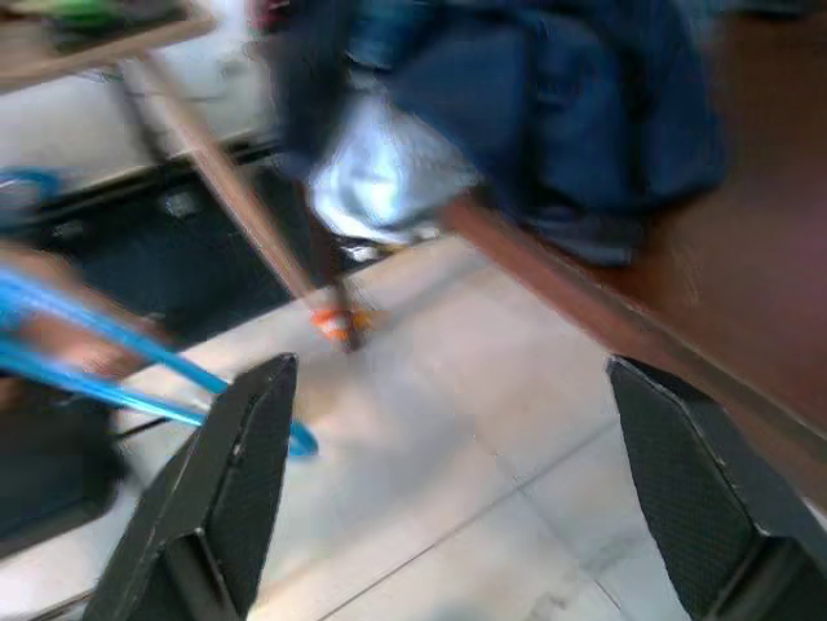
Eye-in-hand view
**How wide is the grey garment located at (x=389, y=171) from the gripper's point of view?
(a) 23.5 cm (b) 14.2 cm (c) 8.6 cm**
c

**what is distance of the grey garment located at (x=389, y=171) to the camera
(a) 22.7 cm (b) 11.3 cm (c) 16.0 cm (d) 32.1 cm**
d

